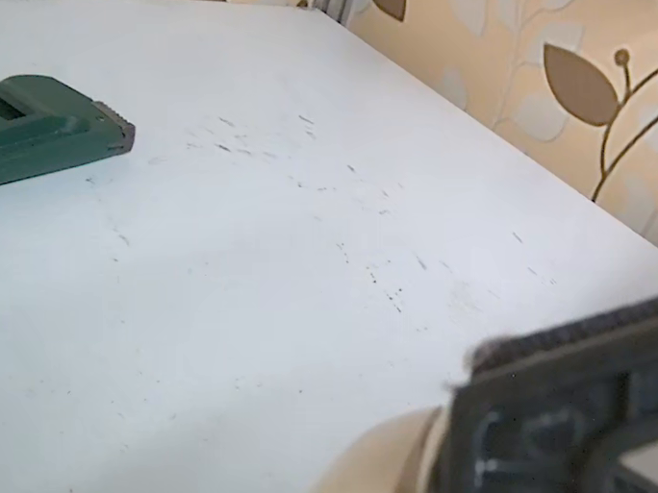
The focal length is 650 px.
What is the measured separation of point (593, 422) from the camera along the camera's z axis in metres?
0.055

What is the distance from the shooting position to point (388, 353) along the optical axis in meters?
0.363

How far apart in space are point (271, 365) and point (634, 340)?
290mm

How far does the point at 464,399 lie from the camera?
0.194ft

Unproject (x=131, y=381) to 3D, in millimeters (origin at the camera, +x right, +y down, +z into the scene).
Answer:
(-77, 54, 310)

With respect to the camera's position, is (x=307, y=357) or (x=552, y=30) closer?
(x=307, y=357)

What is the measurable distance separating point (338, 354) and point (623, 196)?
0.469 m

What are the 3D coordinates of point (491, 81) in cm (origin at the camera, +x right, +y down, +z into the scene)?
(19.3, -18.5, 75.7)

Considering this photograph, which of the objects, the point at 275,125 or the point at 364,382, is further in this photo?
the point at 275,125

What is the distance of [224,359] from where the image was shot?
0.331 m

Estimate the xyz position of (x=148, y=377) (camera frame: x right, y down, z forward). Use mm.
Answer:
(-71, 53, 313)

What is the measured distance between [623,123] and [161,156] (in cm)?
46.9

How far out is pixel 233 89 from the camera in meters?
0.566

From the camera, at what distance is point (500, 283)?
45.3cm

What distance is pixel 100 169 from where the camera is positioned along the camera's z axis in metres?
0.428

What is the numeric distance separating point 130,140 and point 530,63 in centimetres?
46.0

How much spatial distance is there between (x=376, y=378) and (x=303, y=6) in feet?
1.976

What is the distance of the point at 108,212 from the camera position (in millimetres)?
397

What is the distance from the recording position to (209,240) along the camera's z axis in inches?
15.81

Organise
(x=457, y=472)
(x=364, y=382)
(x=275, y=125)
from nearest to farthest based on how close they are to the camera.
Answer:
(x=457, y=472) < (x=364, y=382) < (x=275, y=125)

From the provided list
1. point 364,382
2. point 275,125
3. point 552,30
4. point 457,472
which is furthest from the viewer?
point 552,30

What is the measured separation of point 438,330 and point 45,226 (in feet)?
0.670

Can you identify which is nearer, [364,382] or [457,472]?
[457,472]
